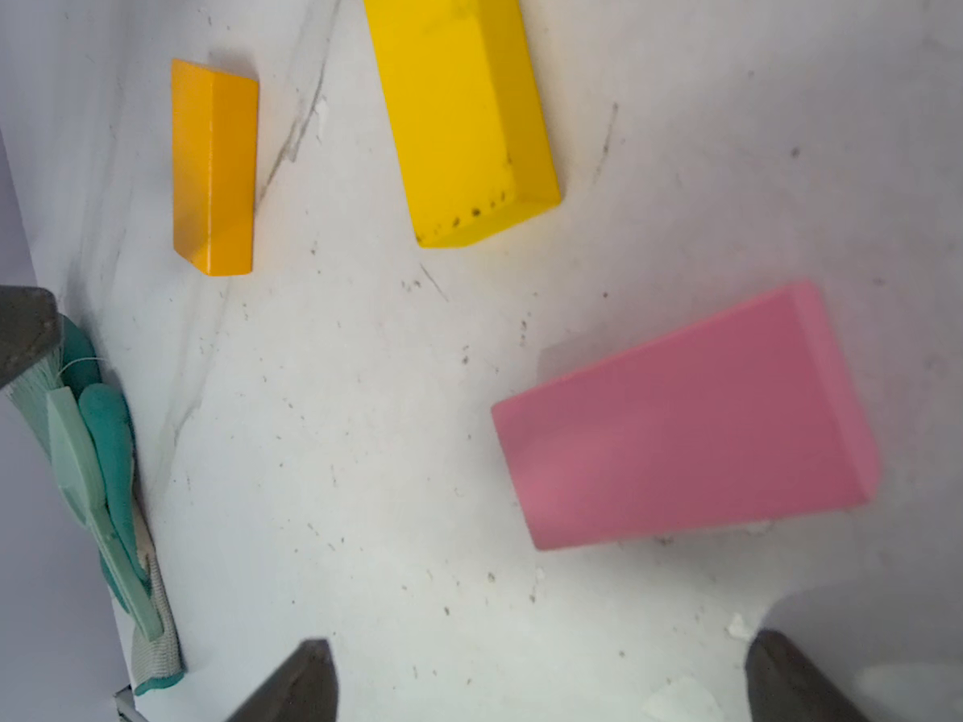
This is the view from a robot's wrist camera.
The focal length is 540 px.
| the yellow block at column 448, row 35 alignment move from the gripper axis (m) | left by 0.02 / up by 0.09 |
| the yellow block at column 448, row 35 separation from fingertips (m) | 0.11 |
